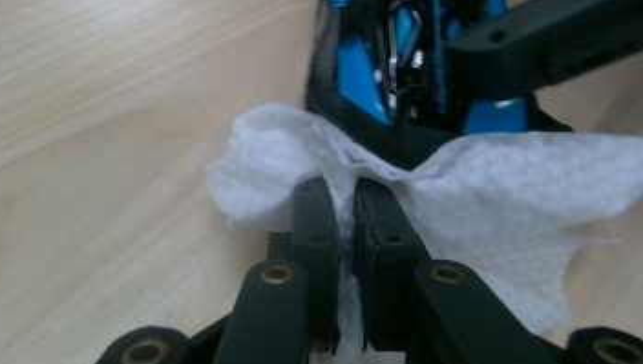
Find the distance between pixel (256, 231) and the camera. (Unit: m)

0.113

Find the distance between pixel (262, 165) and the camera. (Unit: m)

0.088

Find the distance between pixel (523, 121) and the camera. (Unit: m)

0.107

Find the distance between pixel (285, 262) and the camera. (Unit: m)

0.068

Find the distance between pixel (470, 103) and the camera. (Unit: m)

0.109

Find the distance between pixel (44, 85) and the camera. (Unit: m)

0.123

